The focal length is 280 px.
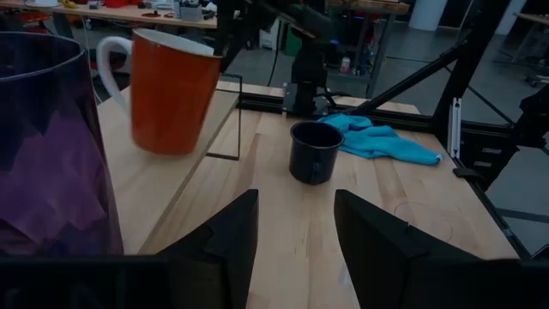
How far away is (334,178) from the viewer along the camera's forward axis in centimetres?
57.2

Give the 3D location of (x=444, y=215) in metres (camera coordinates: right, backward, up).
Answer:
(0.312, -0.511, -0.109)

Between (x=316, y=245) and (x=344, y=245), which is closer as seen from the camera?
(x=344, y=245)

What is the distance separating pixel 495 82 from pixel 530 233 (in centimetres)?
307.4

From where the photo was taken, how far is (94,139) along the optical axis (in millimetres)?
151

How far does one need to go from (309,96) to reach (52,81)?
2.213ft

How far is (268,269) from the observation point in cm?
38.9

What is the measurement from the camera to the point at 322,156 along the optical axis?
19.84 inches

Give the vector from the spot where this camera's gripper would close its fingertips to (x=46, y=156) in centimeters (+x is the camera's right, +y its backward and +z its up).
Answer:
(-11.6, -1.8, 1.9)

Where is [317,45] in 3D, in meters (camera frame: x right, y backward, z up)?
(0.099, -0.660, 0.265)

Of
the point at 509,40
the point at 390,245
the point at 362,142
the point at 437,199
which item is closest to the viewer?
the point at 390,245

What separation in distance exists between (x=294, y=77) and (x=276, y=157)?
0.777 feet

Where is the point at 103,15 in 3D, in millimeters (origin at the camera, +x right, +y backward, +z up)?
(-1293, -2054, 1062)

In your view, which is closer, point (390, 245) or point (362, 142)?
point (390, 245)

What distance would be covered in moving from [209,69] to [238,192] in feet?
0.877

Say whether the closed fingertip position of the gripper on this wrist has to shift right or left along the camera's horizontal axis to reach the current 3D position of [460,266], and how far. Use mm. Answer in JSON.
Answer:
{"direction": "right", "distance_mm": 21}

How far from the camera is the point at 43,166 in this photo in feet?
0.418

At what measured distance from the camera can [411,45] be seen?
4809 mm

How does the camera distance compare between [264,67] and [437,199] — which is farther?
[264,67]

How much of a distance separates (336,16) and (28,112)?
3818mm

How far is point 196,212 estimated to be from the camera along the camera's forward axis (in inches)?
18.19

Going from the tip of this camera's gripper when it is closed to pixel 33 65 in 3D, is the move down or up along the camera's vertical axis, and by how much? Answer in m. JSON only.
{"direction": "up", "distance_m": 0.076}

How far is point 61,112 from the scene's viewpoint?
0.126m

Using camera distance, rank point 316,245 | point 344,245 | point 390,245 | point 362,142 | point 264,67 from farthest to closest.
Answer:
point 264,67 → point 362,142 → point 316,245 → point 344,245 → point 390,245

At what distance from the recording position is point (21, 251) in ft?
0.460

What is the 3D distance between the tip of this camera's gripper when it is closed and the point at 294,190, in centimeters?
42.4

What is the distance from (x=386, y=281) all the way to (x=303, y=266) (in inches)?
13.96
